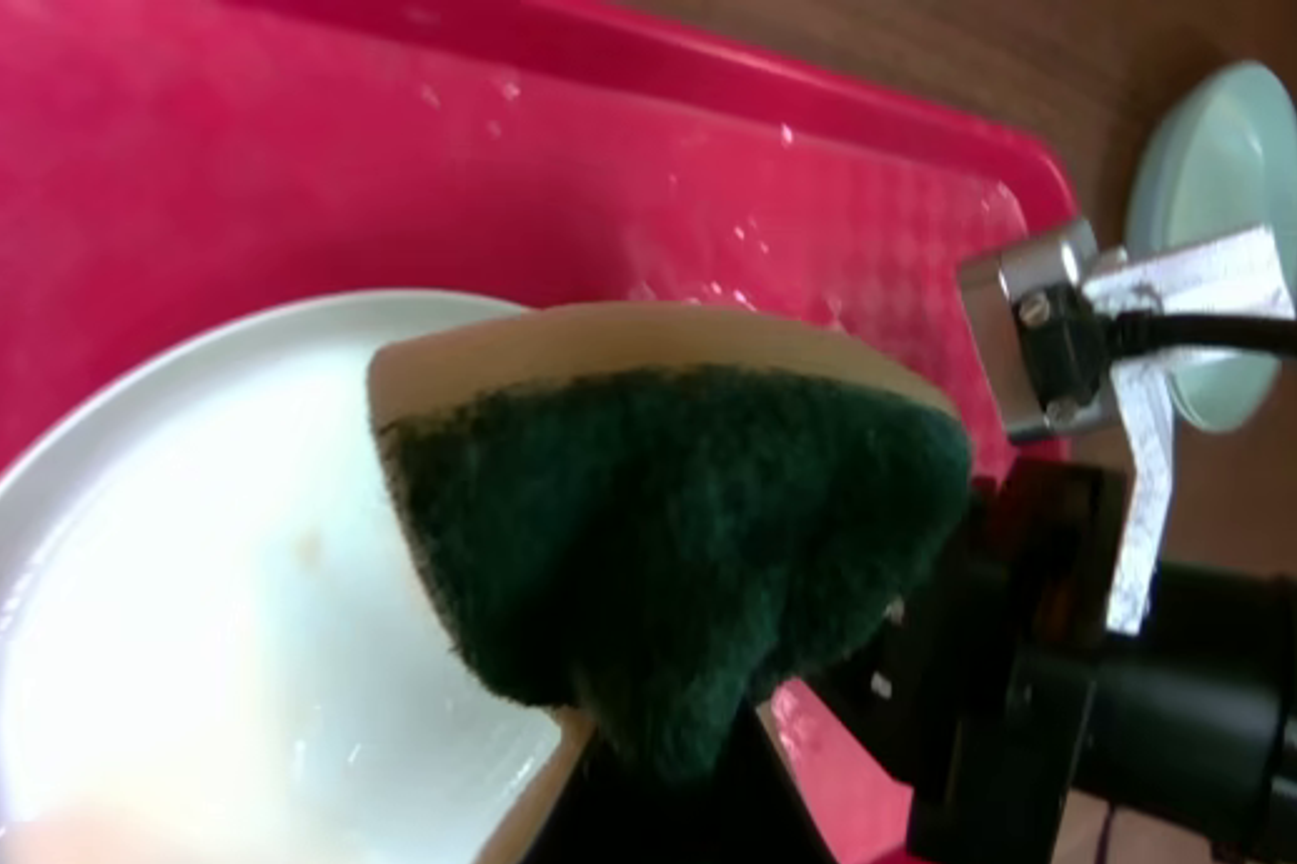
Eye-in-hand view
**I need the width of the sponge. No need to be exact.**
0.03m

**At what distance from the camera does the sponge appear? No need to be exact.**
0.07m

